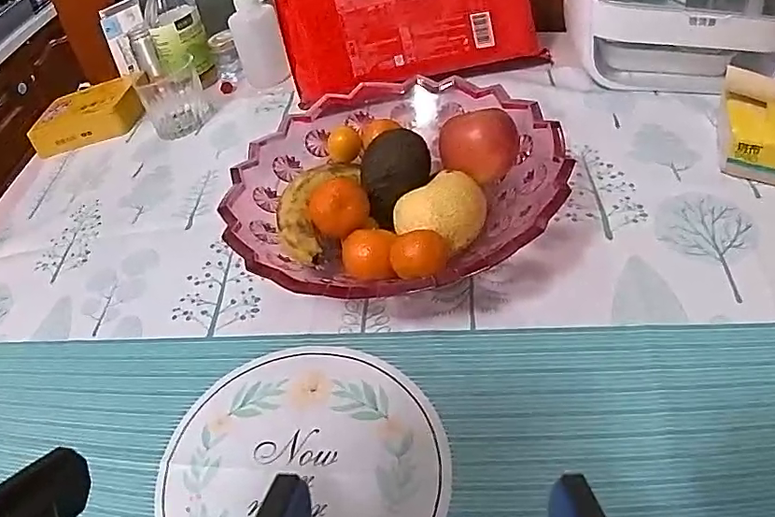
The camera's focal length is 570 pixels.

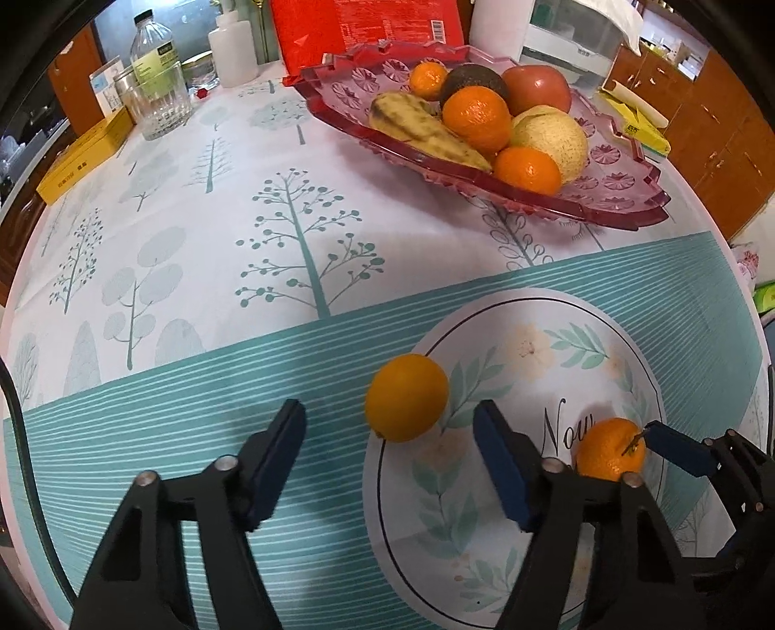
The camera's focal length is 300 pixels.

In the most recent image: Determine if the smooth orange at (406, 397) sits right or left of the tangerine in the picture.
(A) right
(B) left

B

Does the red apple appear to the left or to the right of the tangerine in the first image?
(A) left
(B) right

B

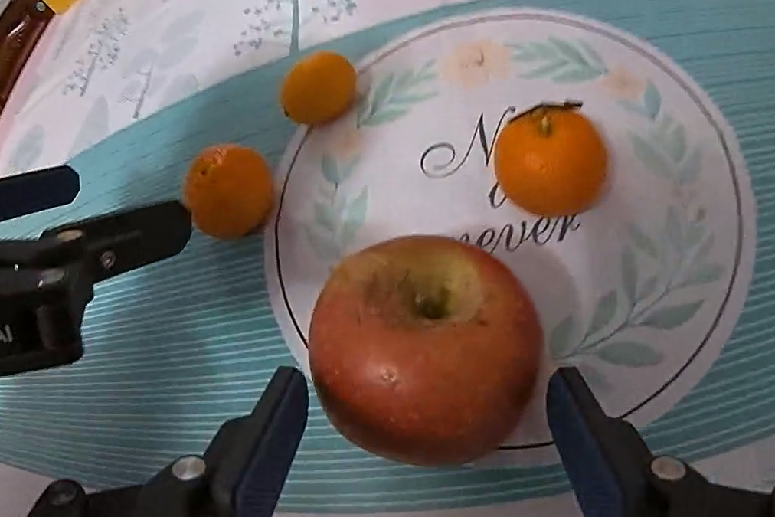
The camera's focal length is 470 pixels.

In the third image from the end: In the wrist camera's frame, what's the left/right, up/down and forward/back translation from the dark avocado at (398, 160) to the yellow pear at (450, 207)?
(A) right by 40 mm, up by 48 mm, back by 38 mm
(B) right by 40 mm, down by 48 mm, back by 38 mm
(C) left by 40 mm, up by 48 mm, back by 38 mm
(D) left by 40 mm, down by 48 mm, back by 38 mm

B

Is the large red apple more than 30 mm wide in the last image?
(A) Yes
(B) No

A

